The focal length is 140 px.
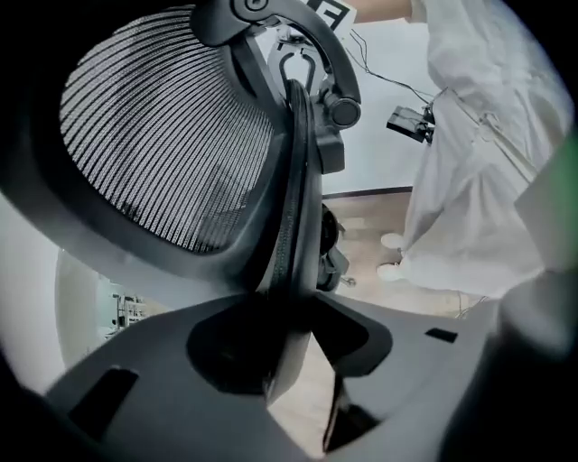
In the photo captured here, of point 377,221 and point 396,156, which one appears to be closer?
point 396,156

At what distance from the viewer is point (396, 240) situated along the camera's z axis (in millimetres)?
807

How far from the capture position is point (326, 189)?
1097 mm

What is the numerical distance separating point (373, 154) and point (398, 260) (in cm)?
71.8

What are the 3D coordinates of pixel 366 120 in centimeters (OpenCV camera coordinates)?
(41.8, -59.9, 56.7)

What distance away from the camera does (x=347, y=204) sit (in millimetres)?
1083

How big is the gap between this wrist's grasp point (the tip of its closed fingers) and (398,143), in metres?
0.987

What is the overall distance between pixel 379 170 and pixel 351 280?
0.798m

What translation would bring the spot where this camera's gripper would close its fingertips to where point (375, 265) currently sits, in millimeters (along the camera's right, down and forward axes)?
(582, 196, 724)

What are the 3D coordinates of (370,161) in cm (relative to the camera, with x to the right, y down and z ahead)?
(53.7, -45.6, 76.9)

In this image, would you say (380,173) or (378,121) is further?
(380,173)

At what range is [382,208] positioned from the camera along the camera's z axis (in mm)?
924

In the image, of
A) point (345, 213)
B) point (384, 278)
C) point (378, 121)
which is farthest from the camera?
point (345, 213)

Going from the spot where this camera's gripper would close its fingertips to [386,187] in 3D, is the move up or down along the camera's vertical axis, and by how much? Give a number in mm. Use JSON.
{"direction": "up", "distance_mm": 381}

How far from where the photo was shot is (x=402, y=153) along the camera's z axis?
2.104 feet

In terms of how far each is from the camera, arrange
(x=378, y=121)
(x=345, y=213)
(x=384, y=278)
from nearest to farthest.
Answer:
(x=378, y=121)
(x=384, y=278)
(x=345, y=213)

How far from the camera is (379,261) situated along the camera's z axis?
2.718 feet

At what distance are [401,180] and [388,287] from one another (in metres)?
0.761

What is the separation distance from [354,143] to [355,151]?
5.8cm

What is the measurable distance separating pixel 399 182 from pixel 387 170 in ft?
0.509

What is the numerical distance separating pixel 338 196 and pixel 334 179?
0.189 m

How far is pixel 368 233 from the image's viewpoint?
93.0 centimetres

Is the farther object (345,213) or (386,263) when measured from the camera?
(345,213)

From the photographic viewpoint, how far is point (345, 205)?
1087mm

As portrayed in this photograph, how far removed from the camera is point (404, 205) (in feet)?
2.777

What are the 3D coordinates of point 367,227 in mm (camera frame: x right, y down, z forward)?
(583, -14, 945)
